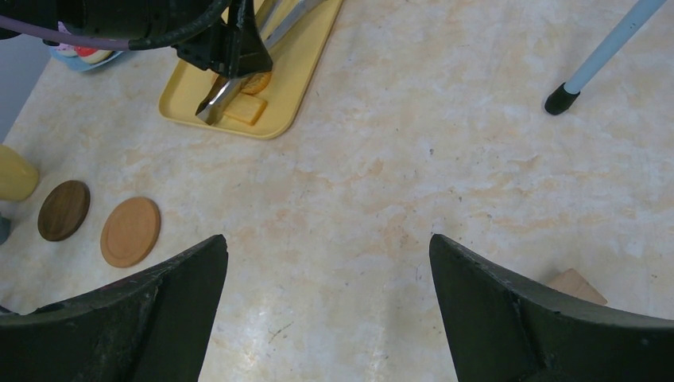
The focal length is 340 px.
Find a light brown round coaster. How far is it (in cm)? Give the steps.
Position in the image: (130, 231)
Opposite edges: (109, 263), (151, 200)
Size in the image = √((151 - 109)² + (263 - 200)²) = 76 px
Physical size ≈ 9.2 cm
Depth = focal length × physical size / size in the image = 340 × 9.2 / 76 = 41.2 cm
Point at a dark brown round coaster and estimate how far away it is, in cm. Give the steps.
Position in the image: (63, 209)
Opposite edges: (49, 240), (79, 180)
Size in the image = √((79 - 49)² + (240 - 180)²) = 67 px
Physical size ≈ 9.0 cm
Depth = focal length × physical size / size in the image = 340 × 9.0 / 67 = 45.7 cm
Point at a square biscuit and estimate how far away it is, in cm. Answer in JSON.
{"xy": [245, 110], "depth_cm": 42.4}
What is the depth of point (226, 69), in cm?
35.5
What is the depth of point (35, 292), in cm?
45.6
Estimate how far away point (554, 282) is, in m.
0.254
